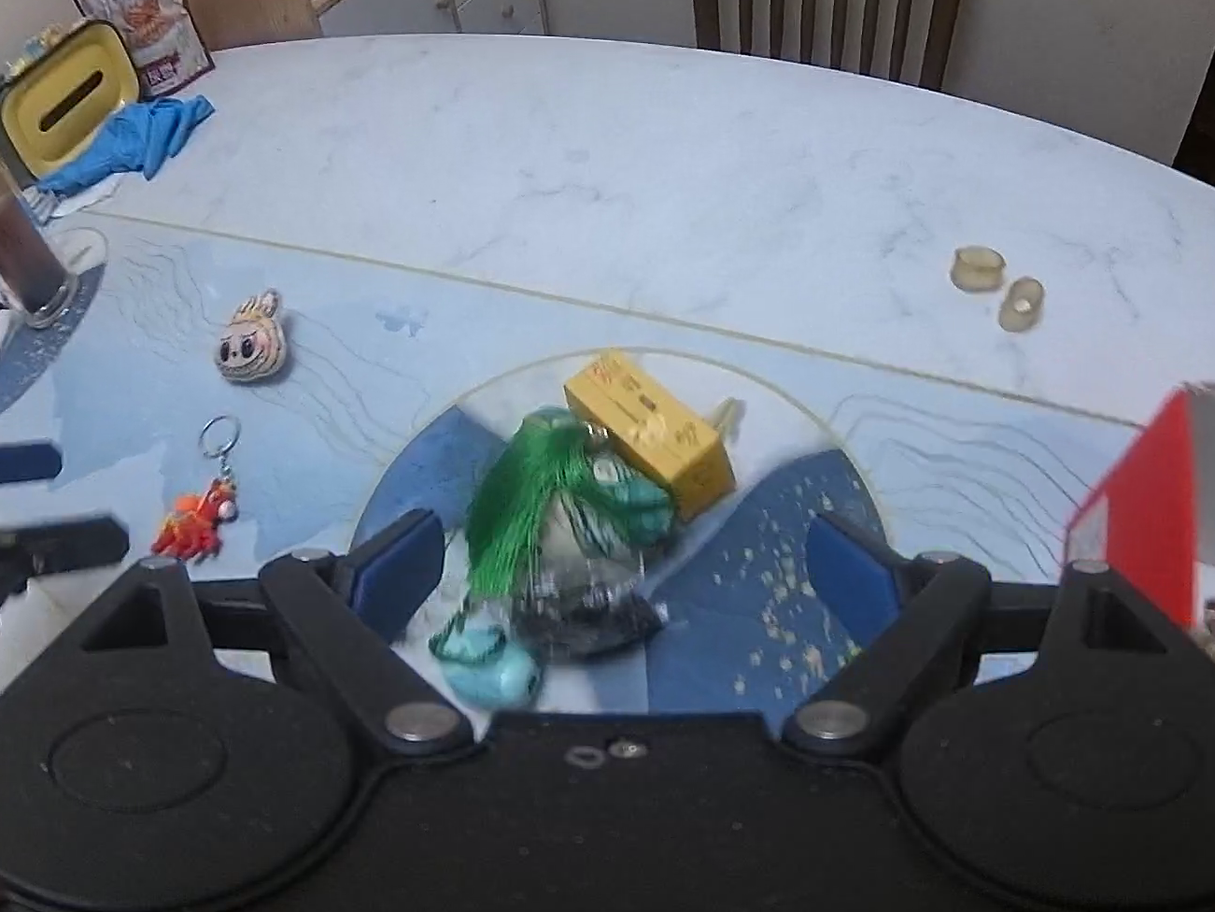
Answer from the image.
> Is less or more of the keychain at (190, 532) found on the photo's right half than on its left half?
less
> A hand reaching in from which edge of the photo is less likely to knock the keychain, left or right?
right
